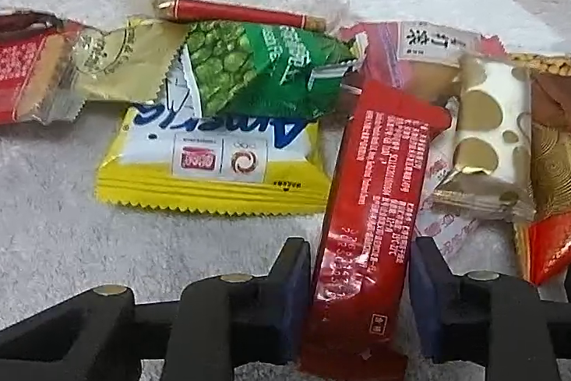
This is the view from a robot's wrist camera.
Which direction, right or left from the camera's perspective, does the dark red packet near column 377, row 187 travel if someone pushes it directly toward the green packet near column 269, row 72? left
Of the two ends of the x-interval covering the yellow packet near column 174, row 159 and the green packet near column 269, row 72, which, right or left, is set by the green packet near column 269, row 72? right
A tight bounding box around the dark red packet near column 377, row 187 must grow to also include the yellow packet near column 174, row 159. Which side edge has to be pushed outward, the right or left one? left
